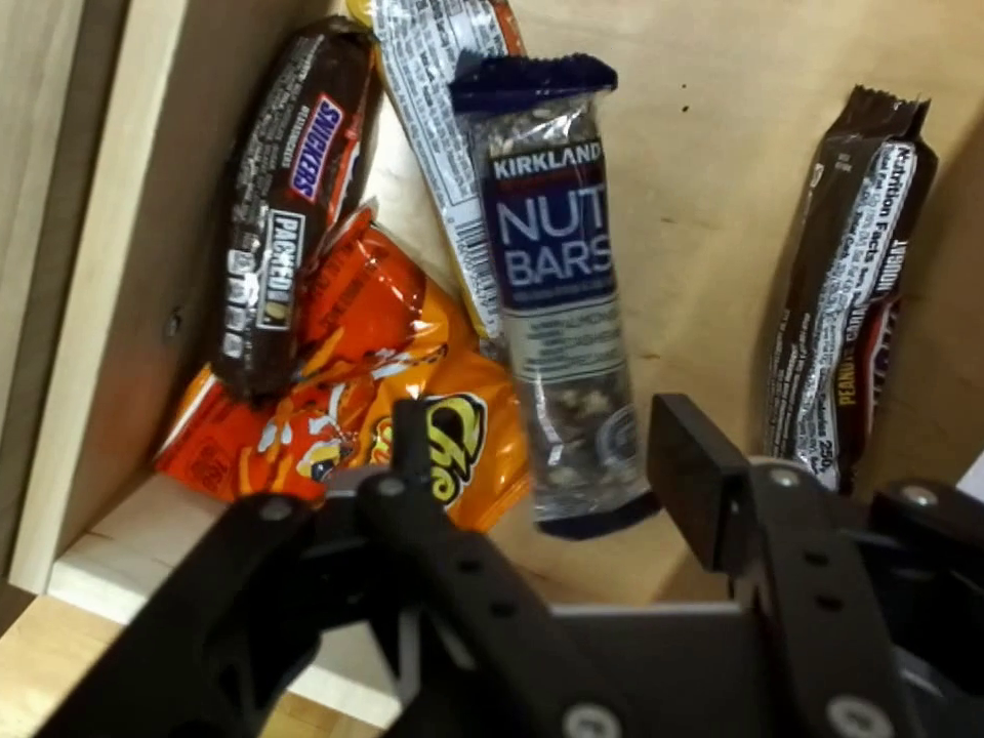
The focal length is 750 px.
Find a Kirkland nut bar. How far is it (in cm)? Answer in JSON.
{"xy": [557, 256], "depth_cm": 20.8}
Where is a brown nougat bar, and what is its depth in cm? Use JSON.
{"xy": [853, 278], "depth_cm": 21.7}
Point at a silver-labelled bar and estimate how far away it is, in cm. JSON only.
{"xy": [445, 123], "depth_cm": 21.7}
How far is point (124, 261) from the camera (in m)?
0.183
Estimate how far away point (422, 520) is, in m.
0.115
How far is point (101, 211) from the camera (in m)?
0.178
